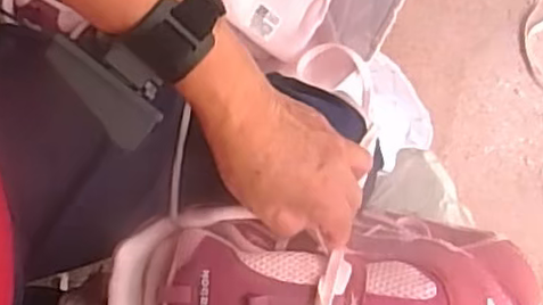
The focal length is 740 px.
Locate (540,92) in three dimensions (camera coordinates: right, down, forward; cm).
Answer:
(35.5, -7.9, 97.6)

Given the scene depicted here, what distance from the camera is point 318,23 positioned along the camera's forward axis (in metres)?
0.657

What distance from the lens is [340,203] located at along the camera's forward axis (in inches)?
17.22

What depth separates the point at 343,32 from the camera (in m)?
0.653

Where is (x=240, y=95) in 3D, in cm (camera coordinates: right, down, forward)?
(-1.6, -3.0, 39.0)

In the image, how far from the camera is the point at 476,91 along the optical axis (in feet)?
3.184

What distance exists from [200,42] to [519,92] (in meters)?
0.709

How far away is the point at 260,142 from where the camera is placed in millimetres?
396

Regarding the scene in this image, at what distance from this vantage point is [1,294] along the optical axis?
1.427 feet

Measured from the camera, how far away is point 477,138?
0.959 metres

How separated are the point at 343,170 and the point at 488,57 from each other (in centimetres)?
61.5

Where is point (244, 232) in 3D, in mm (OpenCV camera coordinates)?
(-19, 54, 502)

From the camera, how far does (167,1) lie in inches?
14.05

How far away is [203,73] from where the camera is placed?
37.2 cm
